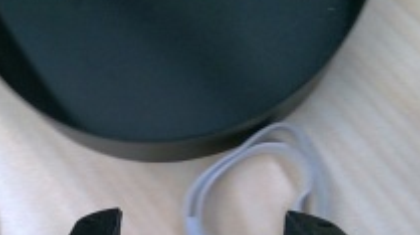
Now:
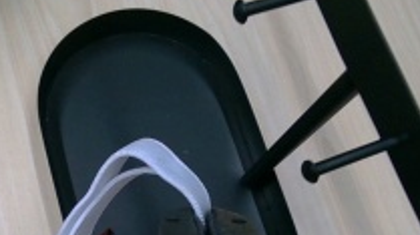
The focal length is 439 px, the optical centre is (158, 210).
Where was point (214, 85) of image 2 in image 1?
out of view
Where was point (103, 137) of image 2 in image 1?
out of view
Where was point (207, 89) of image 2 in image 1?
out of view
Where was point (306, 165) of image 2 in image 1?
moved
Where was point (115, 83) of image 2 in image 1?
out of view
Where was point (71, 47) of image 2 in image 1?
out of view
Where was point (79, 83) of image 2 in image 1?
out of view
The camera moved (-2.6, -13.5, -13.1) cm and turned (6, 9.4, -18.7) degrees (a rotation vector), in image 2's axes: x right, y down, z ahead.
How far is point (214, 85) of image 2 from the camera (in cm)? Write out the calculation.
Same point in image 1: out of view, so can't triangulate
Estimated depth ≈ 36.0 cm
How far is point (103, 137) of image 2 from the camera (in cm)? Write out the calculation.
Same point in image 1: out of view, so can't triangulate
Estimated depth ≈ 34.0 cm
